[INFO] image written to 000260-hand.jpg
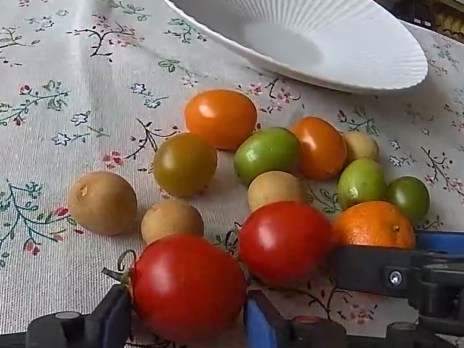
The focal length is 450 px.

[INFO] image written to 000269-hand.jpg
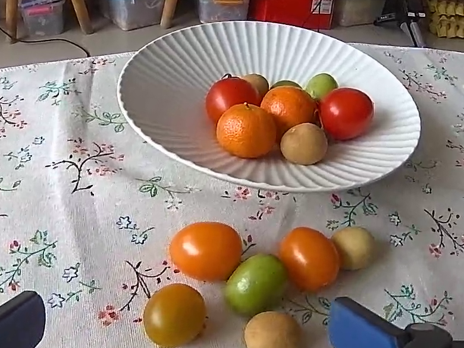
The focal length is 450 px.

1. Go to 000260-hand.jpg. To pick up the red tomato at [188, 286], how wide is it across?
About 1.5 inches across.
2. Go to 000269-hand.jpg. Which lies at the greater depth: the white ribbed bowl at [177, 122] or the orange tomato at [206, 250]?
The white ribbed bowl, it's more distant.
